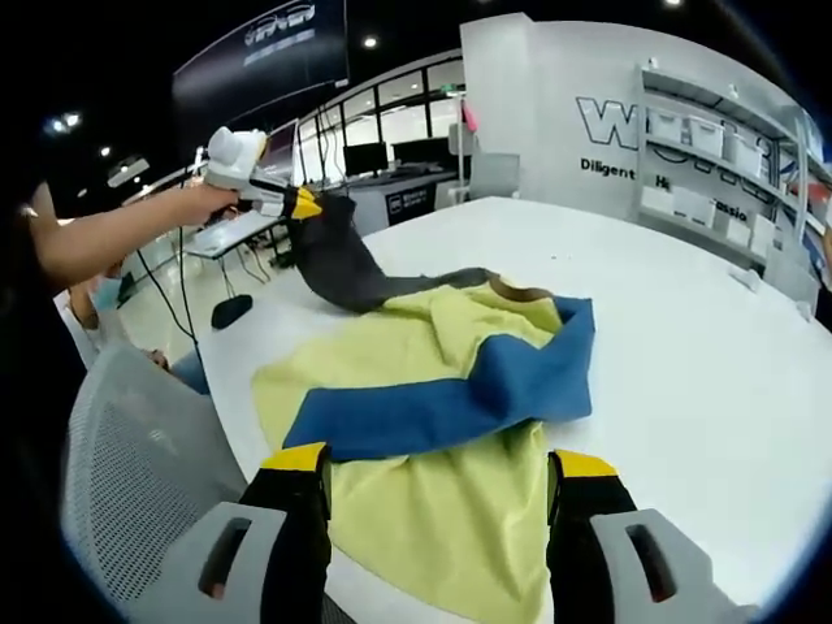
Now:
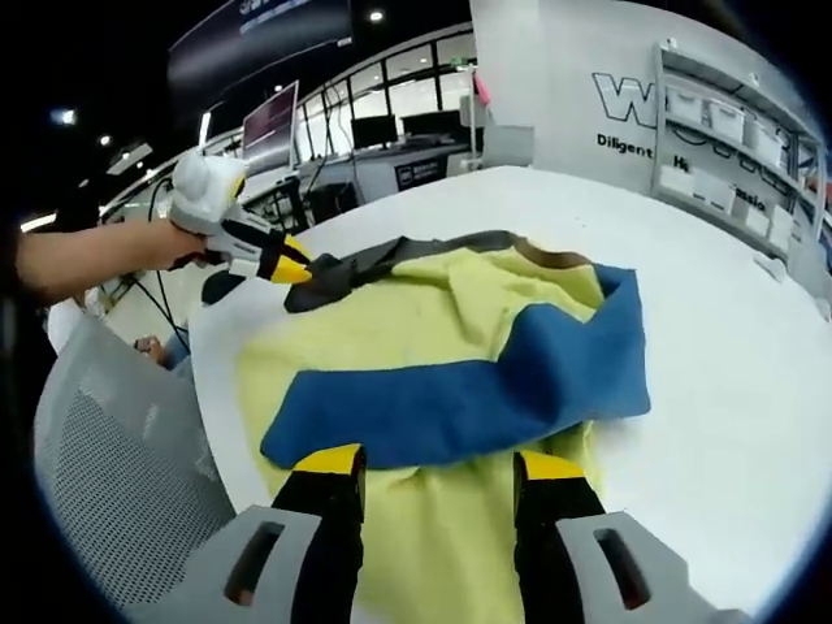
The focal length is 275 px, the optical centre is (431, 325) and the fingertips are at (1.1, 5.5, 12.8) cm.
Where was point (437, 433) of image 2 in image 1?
[419, 432]
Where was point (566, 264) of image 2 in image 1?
[530, 298]
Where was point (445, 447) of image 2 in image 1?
[425, 441]
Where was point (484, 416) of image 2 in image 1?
[455, 419]
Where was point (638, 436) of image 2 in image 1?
[585, 434]
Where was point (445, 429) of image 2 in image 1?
[425, 429]
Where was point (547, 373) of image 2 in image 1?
[500, 387]
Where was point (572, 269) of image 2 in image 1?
[535, 302]
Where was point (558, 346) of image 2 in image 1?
[509, 367]
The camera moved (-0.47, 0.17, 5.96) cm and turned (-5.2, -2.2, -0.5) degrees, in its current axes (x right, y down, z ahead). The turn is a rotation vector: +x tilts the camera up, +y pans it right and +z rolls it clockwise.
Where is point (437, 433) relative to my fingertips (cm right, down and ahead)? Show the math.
Same point in image 1: (419, 432)
Lens distortion: small
With the camera's turn undone = (419, 432) rotated by (5.2, 2.2, 0.5) degrees = (429, 404)
Shift in y = 404 - 433 = -29 px
Pixels from centre = 404 - 325 = 79 px
Depth = (focal length * move down - pixels from centre * move ahead) / shift = (275 * 0.17 - 79 * 5.96) / (-29) = (46.75 - 470.84) / (-29) = -424.09 / (-29) = 14.6 cm
Right of the camera ~ 0.4 cm
Down from the camera ~ 6.1 cm
From the fingertips = (right, down, depth) - fingertips = (0.4, 6.1, 14.6) - (1.1, 5.5, 12.8) = (-0.7, 0.6, 1.8) cm
Between the fingers? no
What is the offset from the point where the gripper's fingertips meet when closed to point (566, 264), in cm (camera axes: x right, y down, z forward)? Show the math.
Same point in image 1: (530, 298)
Lens distortion: too large to triangulate
Depth ~ 26.1 cm
Right of the camera ~ 14.3 cm
Down from the camera ~ -6.4 cm
From the fingertips = (right, down, depth) - fingertips = (14.3, -6.4, 26.1) - (1.1, 5.5, 12.8) = (13.2, -11.9, 13.3) cm
Between the fingers? no
